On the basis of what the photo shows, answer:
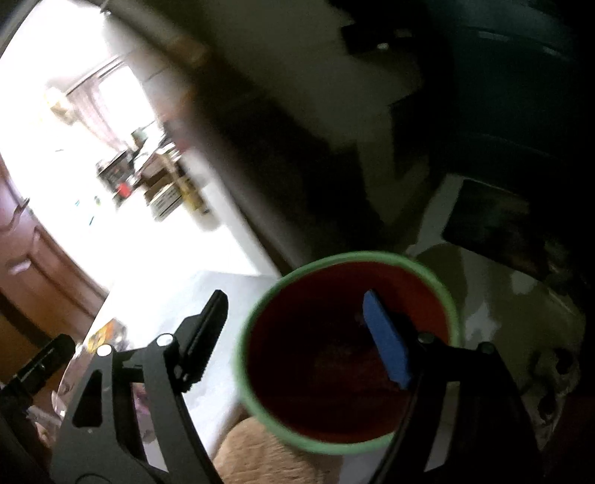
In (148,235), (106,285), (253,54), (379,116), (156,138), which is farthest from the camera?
(156,138)

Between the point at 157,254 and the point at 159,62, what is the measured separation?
1.564 meters

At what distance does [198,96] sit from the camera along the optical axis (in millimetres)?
195

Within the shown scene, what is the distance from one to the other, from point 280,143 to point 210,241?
1125 millimetres

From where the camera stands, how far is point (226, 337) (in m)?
0.287

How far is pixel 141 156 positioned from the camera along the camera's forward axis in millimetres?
2415

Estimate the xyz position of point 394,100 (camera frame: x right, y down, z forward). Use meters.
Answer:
(0.273, -0.392, 0.511)

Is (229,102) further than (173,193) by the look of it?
No

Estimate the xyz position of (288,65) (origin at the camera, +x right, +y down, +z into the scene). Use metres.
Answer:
(-0.013, -0.262, 0.267)

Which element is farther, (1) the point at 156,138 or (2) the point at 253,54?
(1) the point at 156,138

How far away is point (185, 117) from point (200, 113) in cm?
1.8

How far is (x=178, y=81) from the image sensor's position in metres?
0.175

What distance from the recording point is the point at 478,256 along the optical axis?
624 millimetres

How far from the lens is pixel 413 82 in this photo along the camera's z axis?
0.565 meters

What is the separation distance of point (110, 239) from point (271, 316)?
2616mm

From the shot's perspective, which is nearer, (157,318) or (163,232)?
(157,318)

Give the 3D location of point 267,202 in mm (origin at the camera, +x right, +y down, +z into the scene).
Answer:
(-39, -51, 297)

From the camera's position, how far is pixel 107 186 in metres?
2.938

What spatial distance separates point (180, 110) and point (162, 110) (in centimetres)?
3.6

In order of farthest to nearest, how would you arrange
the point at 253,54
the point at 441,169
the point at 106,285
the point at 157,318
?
the point at 106,285, the point at 441,169, the point at 157,318, the point at 253,54

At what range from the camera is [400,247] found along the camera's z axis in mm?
790

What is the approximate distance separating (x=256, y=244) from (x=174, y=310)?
19.7 cm

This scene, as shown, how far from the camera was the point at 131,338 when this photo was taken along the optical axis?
13.33 inches
